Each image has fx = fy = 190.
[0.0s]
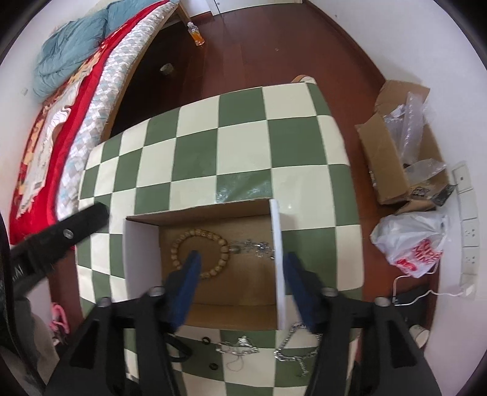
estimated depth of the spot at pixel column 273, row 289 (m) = 0.214
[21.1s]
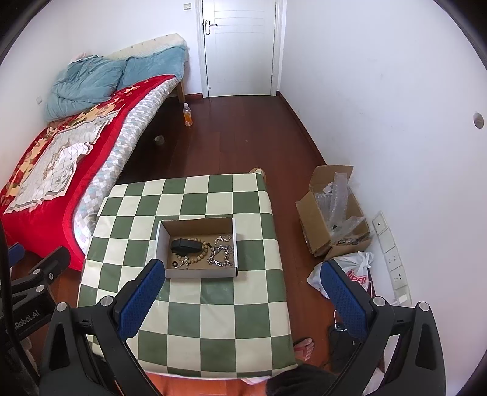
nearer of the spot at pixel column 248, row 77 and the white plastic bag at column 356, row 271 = white plastic bag at column 356, row 271
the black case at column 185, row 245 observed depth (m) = 0.414
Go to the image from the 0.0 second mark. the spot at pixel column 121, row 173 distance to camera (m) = 0.313
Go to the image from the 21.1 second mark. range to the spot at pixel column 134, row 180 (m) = 1.225
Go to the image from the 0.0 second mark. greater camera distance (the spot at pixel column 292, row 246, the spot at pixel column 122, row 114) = spot at pixel column 122, row 114
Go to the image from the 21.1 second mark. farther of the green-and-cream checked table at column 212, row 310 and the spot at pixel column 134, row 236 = spot at pixel column 134, row 236
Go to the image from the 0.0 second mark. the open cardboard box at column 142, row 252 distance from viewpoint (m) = 0.221
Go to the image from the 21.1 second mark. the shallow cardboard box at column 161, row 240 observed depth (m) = 0.412
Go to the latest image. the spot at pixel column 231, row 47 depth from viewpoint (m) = 1.573
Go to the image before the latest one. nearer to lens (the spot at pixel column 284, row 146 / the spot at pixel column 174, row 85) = spot at pixel column 284, row 146
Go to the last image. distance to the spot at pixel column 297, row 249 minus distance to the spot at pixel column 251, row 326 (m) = 0.588
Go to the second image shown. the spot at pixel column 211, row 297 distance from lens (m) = 0.388
